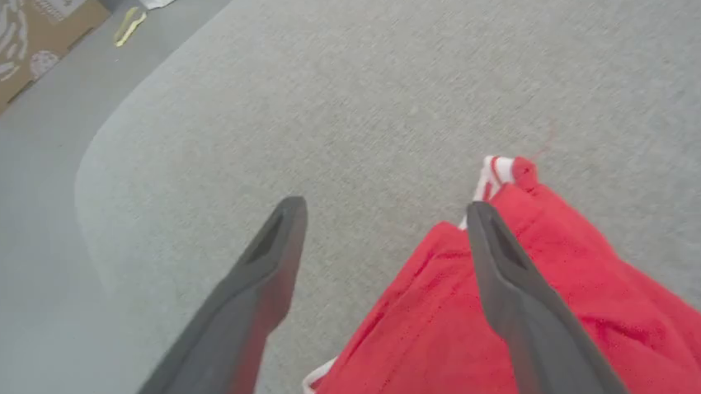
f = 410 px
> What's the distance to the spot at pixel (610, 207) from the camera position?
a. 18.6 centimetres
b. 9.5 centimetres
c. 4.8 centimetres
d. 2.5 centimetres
a
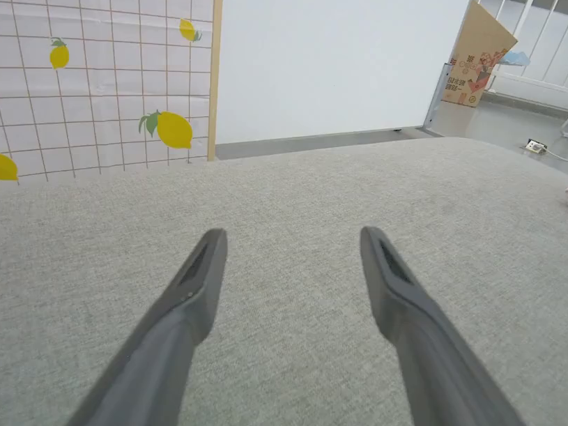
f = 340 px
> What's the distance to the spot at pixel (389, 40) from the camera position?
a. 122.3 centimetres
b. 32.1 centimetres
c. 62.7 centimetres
a
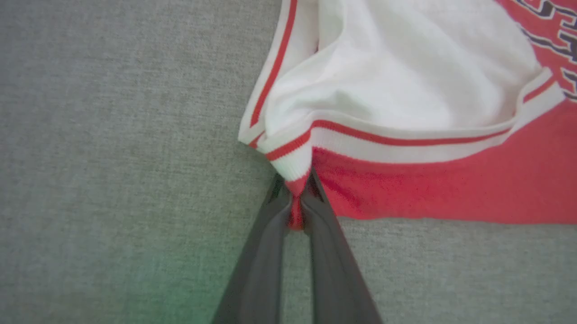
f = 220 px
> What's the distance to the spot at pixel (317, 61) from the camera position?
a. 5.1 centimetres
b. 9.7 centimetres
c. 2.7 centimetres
b
